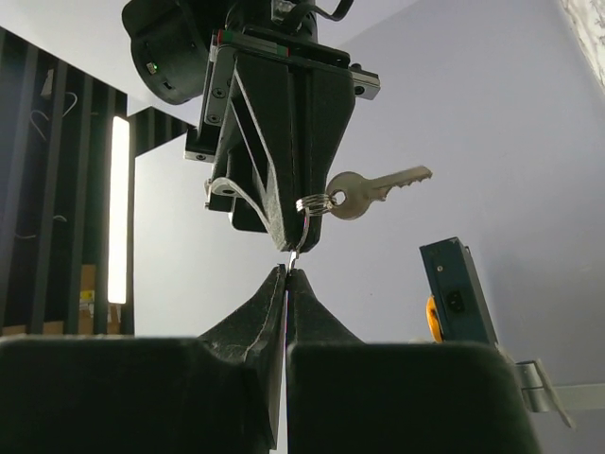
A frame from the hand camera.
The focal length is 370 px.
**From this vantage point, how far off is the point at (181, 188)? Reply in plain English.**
Roughly 112.9 cm from the viewpoint.

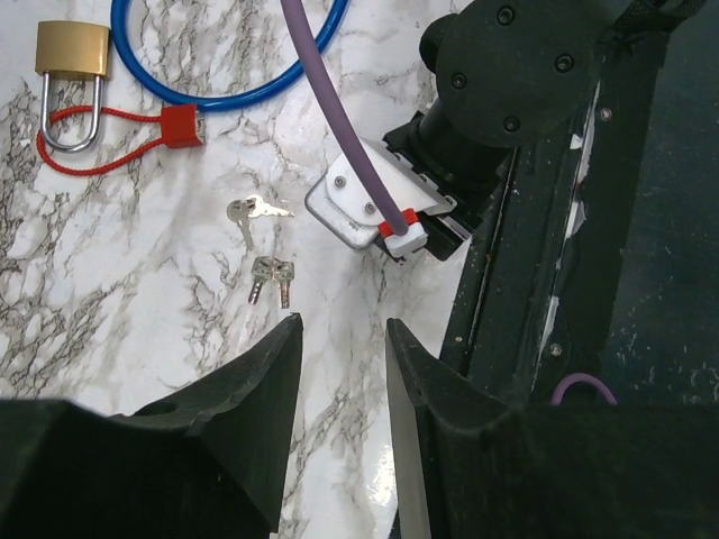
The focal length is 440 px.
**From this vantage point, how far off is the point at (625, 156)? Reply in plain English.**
Roughly 43.5 cm from the viewpoint.

